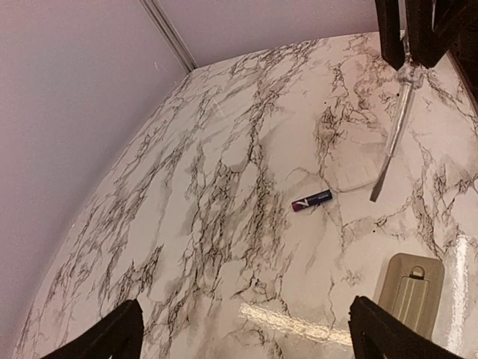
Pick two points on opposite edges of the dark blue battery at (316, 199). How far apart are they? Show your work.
Actual size ≈ 4.4 cm
Edge pixels: (292, 208), (331, 194)
Size in pixels = √((331 - 292)² + (208 - 194)²) = 41 px
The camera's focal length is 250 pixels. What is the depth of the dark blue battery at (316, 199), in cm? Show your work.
Distance = focal length · actual size / size in pixels = 250 · 4.4 / 41 = 26.8 cm
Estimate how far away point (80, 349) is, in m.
0.053
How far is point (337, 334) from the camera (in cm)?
17.0
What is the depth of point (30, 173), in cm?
42.3
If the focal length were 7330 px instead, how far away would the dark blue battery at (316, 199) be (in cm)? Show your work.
Distance = focal length · actual size / size in pixels = 7330 · 4.4 / 41 = 786.6 cm
